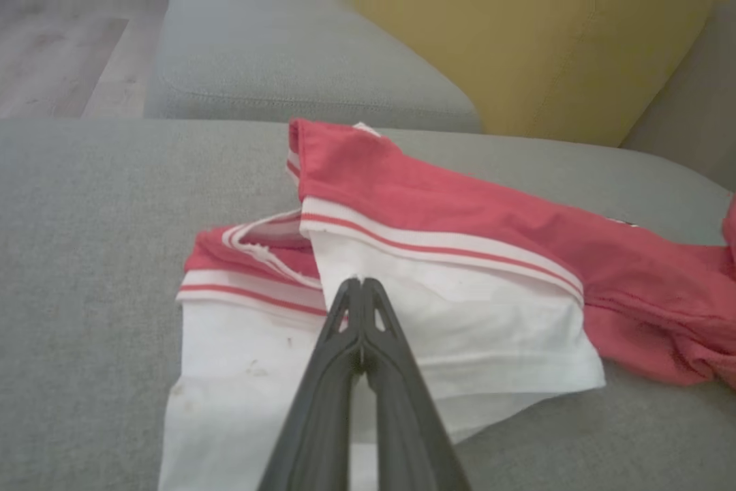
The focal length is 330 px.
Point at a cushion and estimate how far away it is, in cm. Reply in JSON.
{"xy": [266, 60], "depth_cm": 49.5}
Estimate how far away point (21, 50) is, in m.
1.20
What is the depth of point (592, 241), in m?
0.17
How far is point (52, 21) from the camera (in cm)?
147.9
